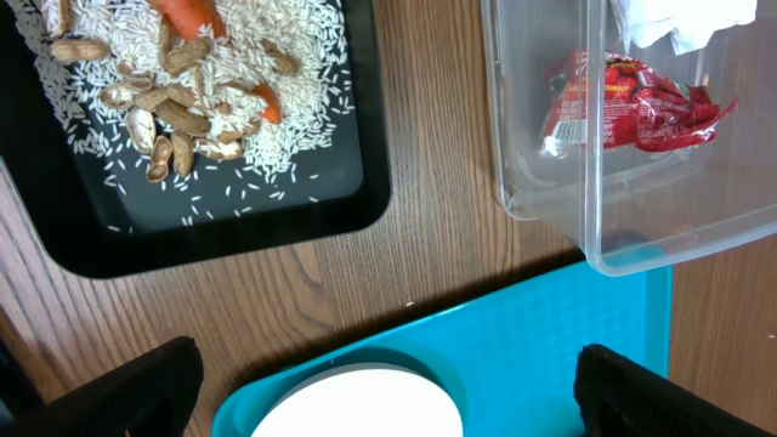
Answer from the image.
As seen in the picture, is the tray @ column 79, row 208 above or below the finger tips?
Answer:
In the picture, the tray @ column 79, row 208 is above the finger tips.
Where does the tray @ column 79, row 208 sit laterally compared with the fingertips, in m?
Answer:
Laterally, the tray @ column 79, row 208 lies away from the gripper tips by 0.182 m left.
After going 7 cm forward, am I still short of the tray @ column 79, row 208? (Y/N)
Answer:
Y
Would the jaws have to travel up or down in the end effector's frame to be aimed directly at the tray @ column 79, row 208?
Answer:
In the tool frame, pointing straight at the tray @ column 79, row 208 requires the gripper to move down.
